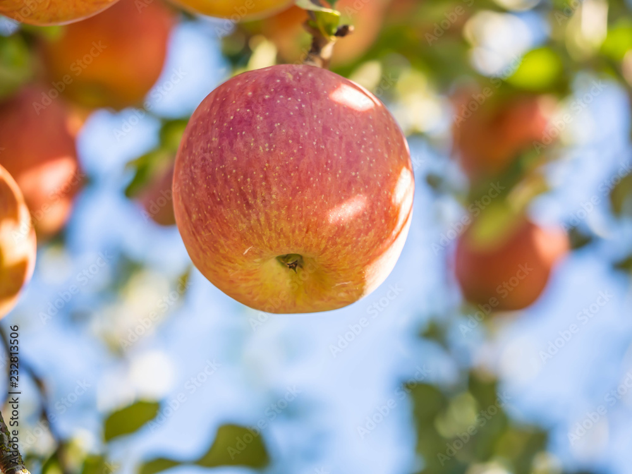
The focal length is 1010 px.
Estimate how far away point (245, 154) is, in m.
0.333
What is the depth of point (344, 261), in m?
0.348
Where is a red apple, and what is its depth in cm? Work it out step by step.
Position in the image: (292, 190)
Endpoints: (256, 71), (328, 308)
Size in pixels = √((328 − 256)² + (308 − 71)²) = 248 px
True size ≈ 8.4 cm
Distance = focal length × true size / size in pixels = 1010 × 8.4 / 248 = 34.2 cm
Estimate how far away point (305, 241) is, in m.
0.342
